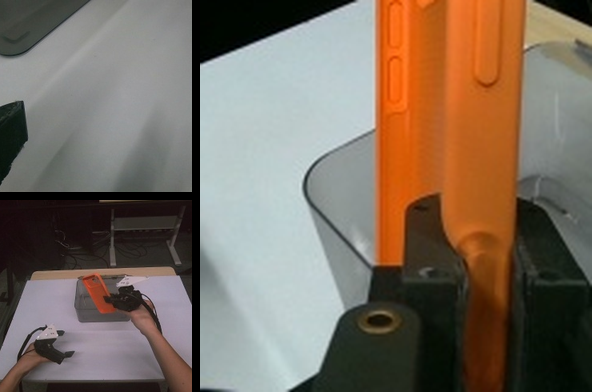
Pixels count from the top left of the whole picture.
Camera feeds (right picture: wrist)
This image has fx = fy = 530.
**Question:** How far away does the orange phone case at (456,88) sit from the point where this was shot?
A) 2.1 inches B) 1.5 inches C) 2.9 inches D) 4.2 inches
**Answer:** C) 2.9 inches

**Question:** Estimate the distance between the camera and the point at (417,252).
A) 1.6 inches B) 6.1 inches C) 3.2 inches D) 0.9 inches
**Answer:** C) 3.2 inches

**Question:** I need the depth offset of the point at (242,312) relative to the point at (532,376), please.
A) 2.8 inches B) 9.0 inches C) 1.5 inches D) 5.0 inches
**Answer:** B) 9.0 inches

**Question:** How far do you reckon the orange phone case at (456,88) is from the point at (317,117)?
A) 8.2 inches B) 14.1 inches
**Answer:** B) 14.1 inches

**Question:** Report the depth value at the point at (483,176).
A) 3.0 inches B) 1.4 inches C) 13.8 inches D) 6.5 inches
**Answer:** A) 3.0 inches

